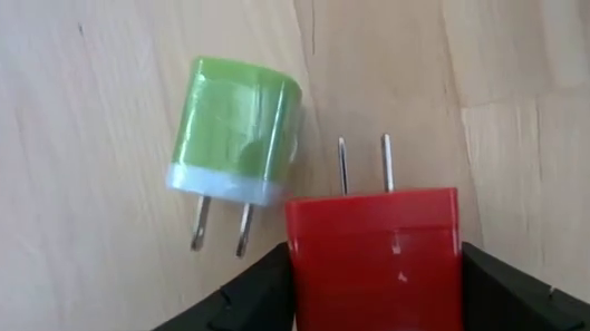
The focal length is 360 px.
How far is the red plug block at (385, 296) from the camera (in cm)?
8.9
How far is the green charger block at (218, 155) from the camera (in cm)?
8.8
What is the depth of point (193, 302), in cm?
11.8
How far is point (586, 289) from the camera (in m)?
0.123
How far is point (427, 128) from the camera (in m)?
0.120
